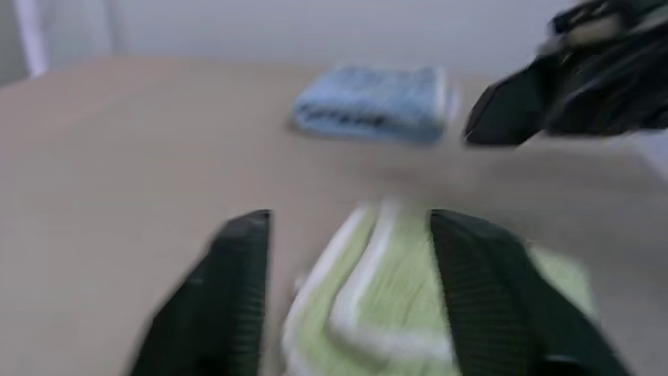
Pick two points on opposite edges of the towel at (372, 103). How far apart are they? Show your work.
Real span ≈ 15.8 cm
Endpoints: (296, 103), (457, 105)
Apparent span = √((457 - 296)² + (105 - 103)²) = 161 px
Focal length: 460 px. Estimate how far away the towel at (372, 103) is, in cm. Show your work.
Depth = focal length × real span / apparent span = 460 × 15.8 / 161 = 45.1 cm
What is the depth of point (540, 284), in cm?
6.9
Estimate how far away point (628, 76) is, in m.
0.19
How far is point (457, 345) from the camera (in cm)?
8.7
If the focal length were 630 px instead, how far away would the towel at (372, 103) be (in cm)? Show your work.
Depth = focal length × real span / apparent span = 630 × 15.8 / 161 = 61.8 cm
